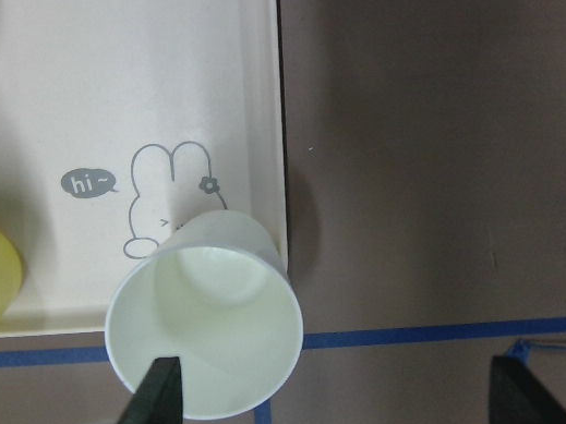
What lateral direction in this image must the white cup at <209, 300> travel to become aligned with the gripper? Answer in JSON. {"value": "right"}
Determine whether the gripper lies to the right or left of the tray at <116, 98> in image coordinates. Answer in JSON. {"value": "right"}
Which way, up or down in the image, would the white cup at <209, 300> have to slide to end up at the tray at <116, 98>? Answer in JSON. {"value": "up"}
